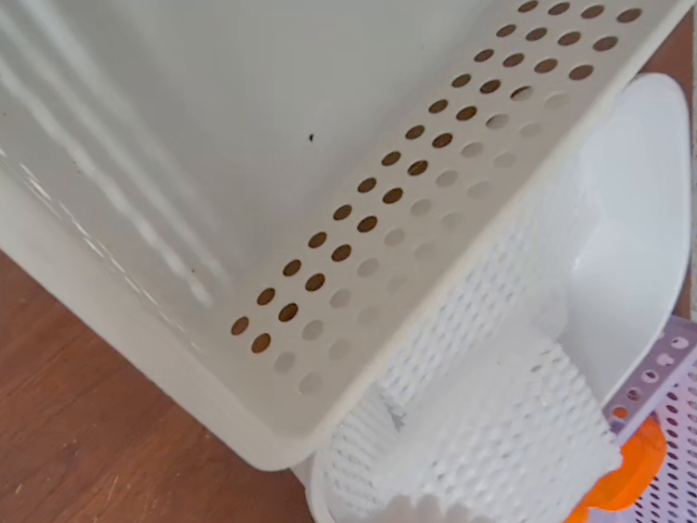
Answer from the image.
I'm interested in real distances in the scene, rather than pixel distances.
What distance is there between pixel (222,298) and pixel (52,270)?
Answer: Roughly 11.8 cm
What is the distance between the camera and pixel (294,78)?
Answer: Roughly 24.9 cm
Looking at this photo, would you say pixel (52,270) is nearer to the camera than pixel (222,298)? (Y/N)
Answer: Y
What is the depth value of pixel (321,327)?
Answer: Roughly 22.1 cm
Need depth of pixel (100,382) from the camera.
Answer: Roughly 23.4 cm
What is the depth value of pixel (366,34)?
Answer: Roughly 26.5 cm
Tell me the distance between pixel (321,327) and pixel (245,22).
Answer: Roughly 10.5 cm
